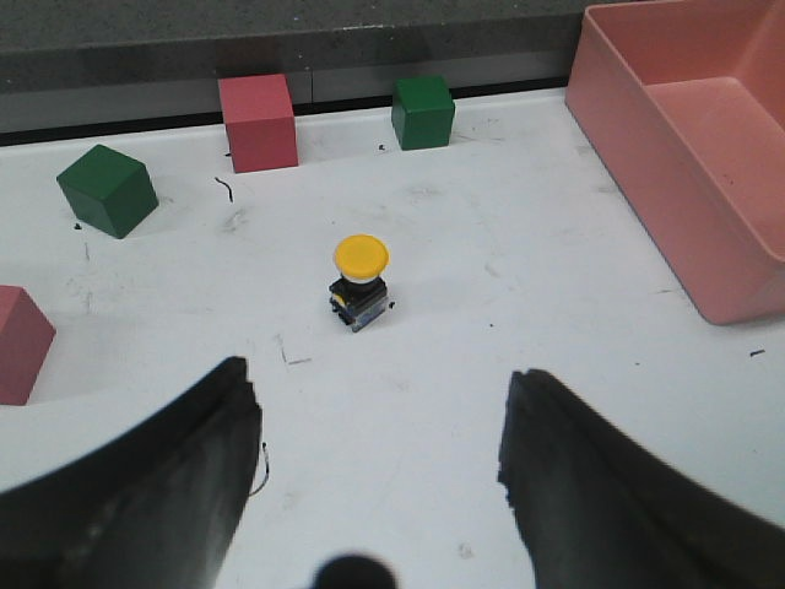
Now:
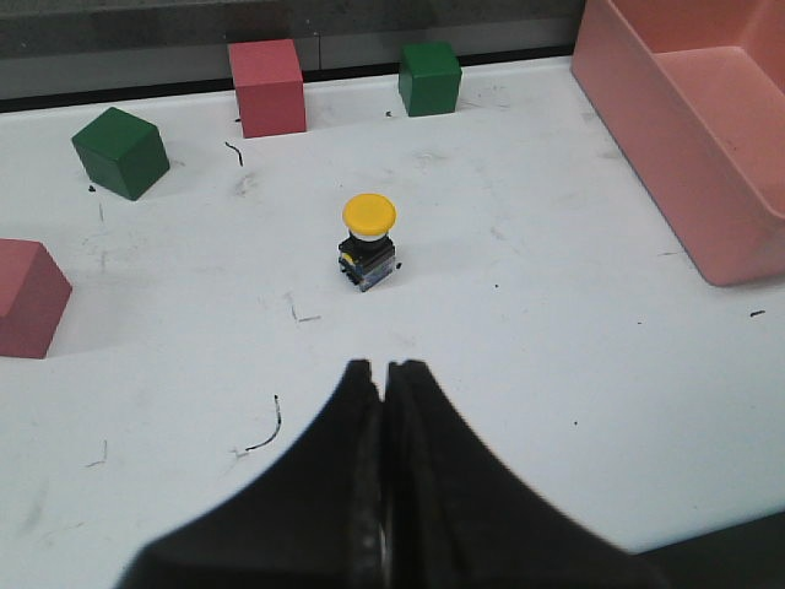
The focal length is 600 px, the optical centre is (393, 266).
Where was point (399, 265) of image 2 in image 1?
[392, 305]
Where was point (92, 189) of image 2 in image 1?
[78, 227]
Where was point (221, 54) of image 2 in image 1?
[212, 88]
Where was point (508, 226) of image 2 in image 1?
[503, 263]
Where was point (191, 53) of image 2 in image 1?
[182, 88]
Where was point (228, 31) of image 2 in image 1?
[218, 66]
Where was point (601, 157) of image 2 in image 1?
[597, 191]
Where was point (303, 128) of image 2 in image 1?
[295, 162]
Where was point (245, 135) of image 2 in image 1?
[236, 170]
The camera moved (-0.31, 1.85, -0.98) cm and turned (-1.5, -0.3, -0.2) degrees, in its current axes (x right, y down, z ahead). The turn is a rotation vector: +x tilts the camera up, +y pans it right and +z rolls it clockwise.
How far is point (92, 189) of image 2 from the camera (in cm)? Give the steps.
In image 1: (78, 227)
Lens distortion: small
With the camera's turn undone = (78, 227) rotated by (1.5, 0.3, 0.2) degrees = (82, 210)
Parallax in y = 210 - 189 = 21 px
Pixels from centre = 210 - 266 = -56 px
Depth = (focal length * move down - pixels from centre * move ahead) / parallax = (600 * 1.85 - (-56) * (-0.98)) / 21 = (1110 - 54.88) / 21 = 1055.12 / 21 = 50.2 cm
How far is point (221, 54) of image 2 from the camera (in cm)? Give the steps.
In image 1: (212, 88)
Lens distortion: small
With the camera's turn undone = (212, 88) rotated by (1.5, 0.3, 0.2) degrees = (215, 70)
Parallax in y = 70 - 54 = 16 px
Pixels from centre = 70 - 266 = -196 px
Depth = (focal length * move down - pixels from centre * move ahead) / parallax = (600 * 1.85 - (-196) * (-0.98)) / 16 = (1110 - 192.08) / 16 = 917.92 / 16 = 57.4 cm
